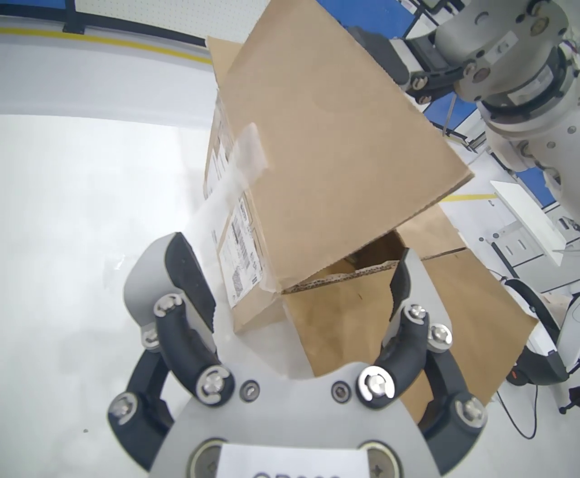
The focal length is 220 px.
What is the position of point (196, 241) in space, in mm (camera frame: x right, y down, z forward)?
(-138, 3, 306)

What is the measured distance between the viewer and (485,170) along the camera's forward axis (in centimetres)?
424.3

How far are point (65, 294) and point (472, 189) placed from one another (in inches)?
172.67

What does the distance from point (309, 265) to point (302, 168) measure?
0.06 metres

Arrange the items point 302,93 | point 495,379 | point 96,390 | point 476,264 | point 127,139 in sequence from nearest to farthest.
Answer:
1. point 302,93
2. point 495,379
3. point 96,390
4. point 476,264
5. point 127,139

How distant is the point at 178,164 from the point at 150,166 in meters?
0.04

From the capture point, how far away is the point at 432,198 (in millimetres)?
80

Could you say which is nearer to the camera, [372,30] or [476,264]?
[476,264]

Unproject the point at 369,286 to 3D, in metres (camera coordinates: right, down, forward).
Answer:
(0.062, 0.039, 0.177)

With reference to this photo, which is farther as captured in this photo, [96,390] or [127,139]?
[127,139]

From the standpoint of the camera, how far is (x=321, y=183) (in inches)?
4.74

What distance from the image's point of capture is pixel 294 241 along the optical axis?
137 millimetres

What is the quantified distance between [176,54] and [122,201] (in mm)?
2206

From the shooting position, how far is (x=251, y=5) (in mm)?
1677

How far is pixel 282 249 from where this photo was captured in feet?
0.47

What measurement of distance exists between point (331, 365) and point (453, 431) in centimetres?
7.9

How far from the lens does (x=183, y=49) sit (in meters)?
1.79

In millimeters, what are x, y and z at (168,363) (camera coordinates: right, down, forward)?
(-39, 38, 65)

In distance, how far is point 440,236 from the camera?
290 millimetres

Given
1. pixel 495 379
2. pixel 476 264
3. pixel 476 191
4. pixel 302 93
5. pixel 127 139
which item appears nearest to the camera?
pixel 302 93

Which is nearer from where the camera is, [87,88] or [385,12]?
[87,88]

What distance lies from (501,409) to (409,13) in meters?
3.69

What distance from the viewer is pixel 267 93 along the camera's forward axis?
0.507 feet
